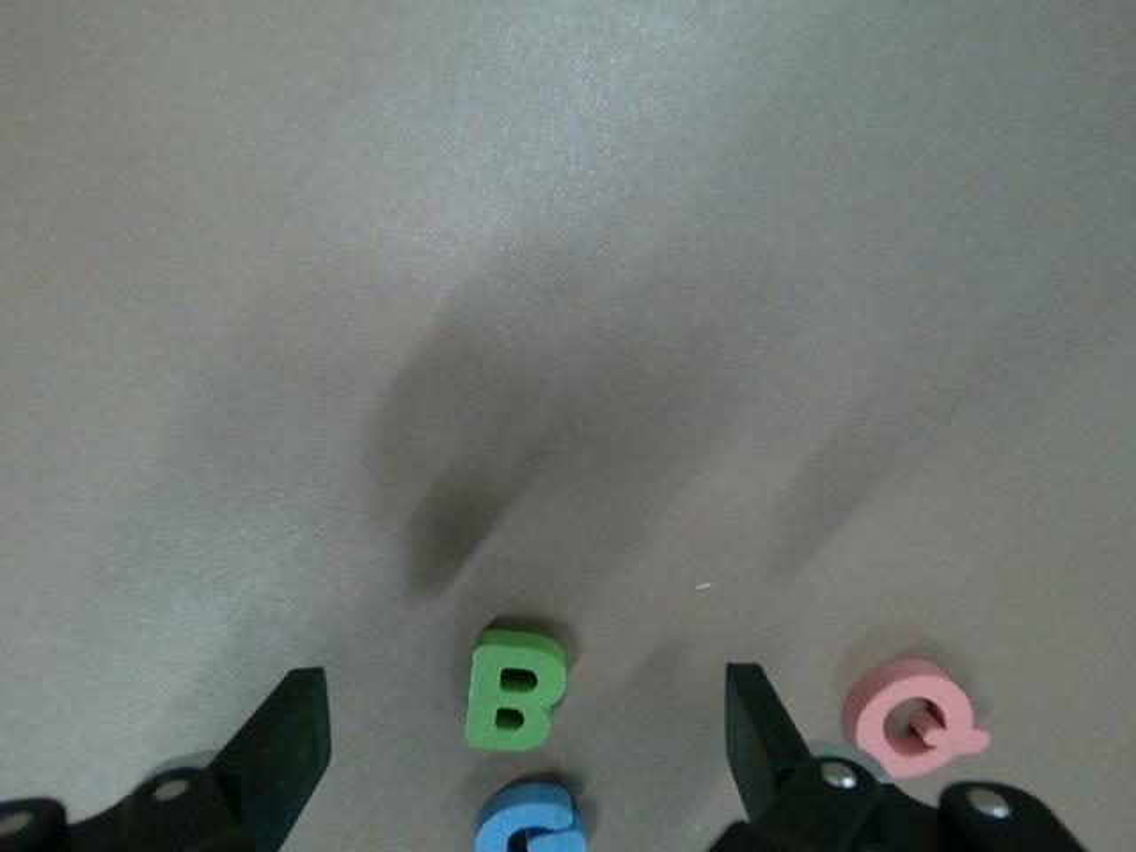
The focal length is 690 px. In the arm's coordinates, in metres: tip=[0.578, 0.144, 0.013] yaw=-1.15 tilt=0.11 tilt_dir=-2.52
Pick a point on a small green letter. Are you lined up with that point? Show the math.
Small green letter: pixel (519, 678)
Spot straight below the gripper: (528, 644)
Error right in the picture ~ -0.003 m
Error up in the picture ~ -0.013 m
Picture right, in the arm's axes = (cos(yaw), sin(yaw)) = (cos(-1.15), sin(-1.15)) = (0.408, -0.913)
Picture up, in the arm's axes = (-sin(yaw), cos(yaw)) = (0.913, 0.408)
Move = error right * picture right + error up * picture up = -0.003 * (0.408, -0.913) + (-0.013) * (0.913, 0.408) = (-0.013, -0.003) m
Target = tip + move = (0.578, 0.144) + (-0.013, -0.003) = (0.565, 0.141) m
Length of the move = sqrt((-0.013)**2 + (-0.003)**2) = 0.013 m
Lined up (within 0.02 m)? 0.013 < 0.02, so yes
